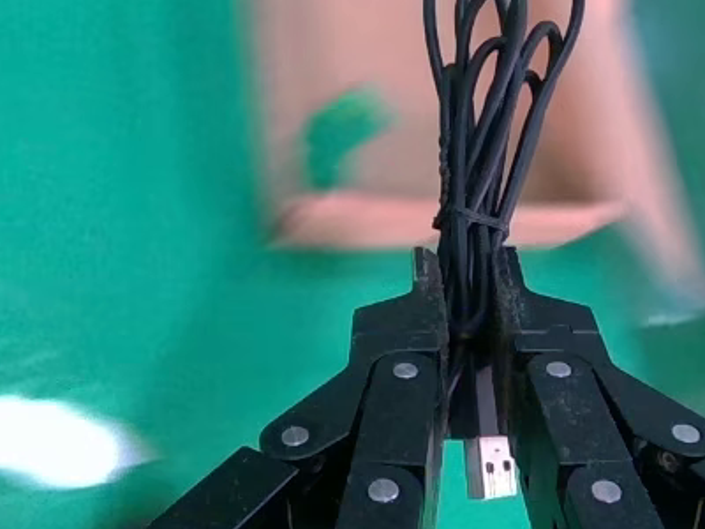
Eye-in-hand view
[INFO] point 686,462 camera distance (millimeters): 92
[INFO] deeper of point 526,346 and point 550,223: point 550,223
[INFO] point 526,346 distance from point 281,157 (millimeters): 287
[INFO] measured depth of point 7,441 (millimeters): 301
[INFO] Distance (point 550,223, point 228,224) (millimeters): 165
